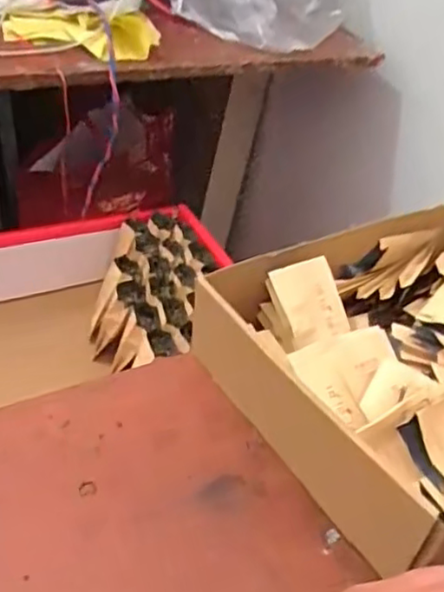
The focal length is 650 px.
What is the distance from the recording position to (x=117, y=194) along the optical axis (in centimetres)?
111.4

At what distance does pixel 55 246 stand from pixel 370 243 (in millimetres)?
410

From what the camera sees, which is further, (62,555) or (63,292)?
(63,292)

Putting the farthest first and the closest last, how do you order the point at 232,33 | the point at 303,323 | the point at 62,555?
the point at 232,33 > the point at 303,323 > the point at 62,555

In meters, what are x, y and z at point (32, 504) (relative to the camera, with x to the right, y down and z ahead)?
(-0.133, 0.145, 0.436)

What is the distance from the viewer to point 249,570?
420mm

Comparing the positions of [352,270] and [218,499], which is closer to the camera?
[218,499]

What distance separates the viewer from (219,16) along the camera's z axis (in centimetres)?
86.8

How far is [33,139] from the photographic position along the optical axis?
864 mm

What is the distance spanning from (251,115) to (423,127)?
1.149ft

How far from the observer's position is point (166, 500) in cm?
45.2

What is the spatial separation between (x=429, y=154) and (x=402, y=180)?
0.199 feet

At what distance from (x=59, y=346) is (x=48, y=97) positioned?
11.67 inches

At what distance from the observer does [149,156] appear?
42.65 inches

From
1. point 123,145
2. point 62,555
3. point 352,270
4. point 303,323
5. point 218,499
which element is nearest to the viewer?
point 62,555

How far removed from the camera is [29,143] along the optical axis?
0.873 m

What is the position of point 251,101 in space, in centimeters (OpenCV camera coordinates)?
(5.4, -35.7, 124.5)

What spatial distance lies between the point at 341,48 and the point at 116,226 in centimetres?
38.8

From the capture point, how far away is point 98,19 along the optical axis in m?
0.763

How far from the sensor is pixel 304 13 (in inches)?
36.26

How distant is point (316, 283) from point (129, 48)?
0.427m

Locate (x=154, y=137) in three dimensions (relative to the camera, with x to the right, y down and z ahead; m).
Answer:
(-0.109, -0.253, 1.068)

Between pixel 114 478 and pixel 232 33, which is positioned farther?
pixel 232 33
